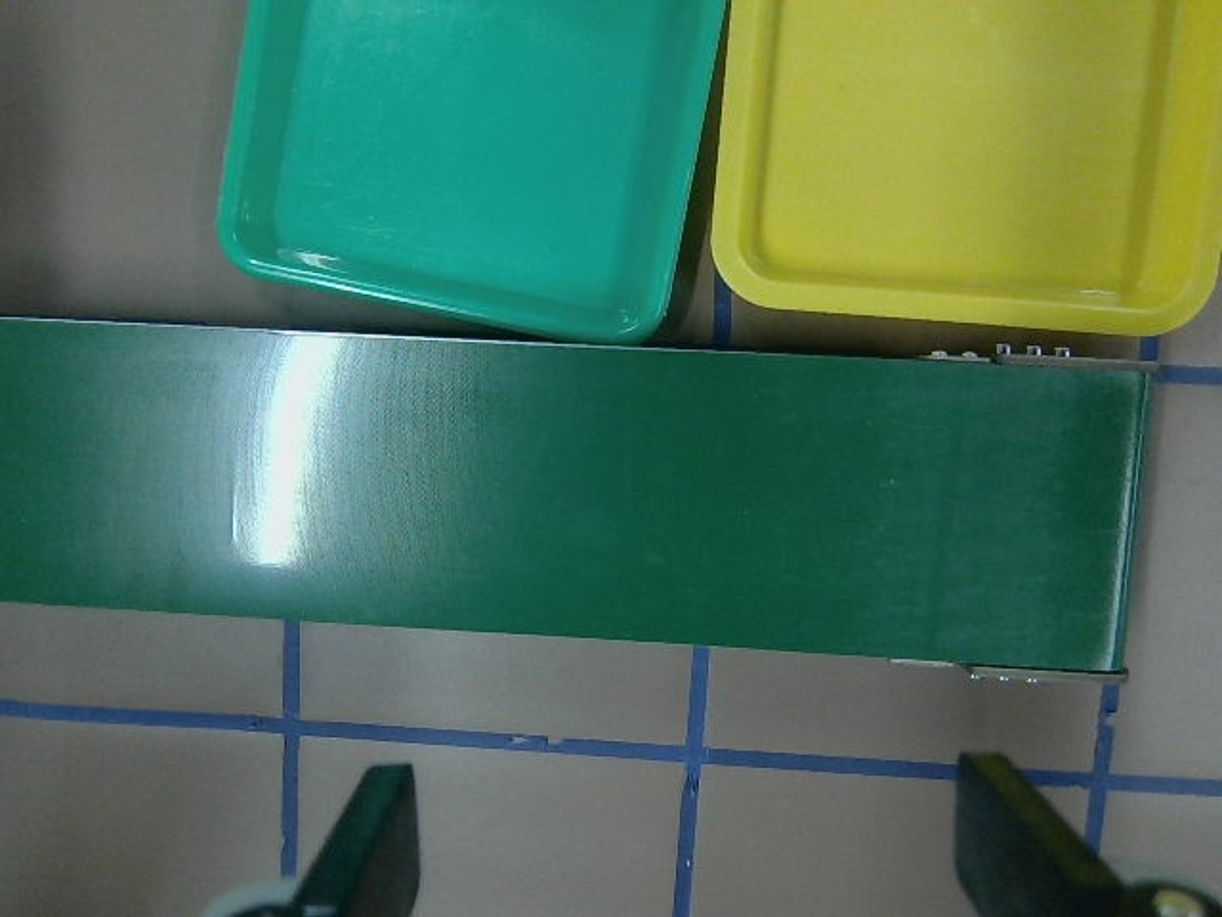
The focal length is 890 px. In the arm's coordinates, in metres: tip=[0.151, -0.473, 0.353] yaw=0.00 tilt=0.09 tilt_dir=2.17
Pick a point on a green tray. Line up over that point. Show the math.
Green tray: at (482, 161)
Where the gripper would land: (671, 554)
Offset right in the image ≈ -0.103 m
Offset up in the image ≈ 0.215 m
Image right, in the arm's axes = (cos(yaw), sin(yaw)) = (cos(0.00), sin(0.00)) = (1.000, 0.000)
Image up, in the arm's axes = (-sin(yaw), cos(yaw)) = (0.000, 1.000)
Move = offset right × image right + offset up × image up = -0.103 × (1.000, 0.000) + 0.215 × (0.000, 1.000) = (-0.103, 0.215) m
Target = tip + move = (0.151, -0.473) + (-0.103, 0.215) = (0.048, -0.258) m
Length of the move = √((-0.103)² + 0.215²) = 0.238 m
Lined up already (within 0.02 m)? 0.238 ≥ 0.02, so no
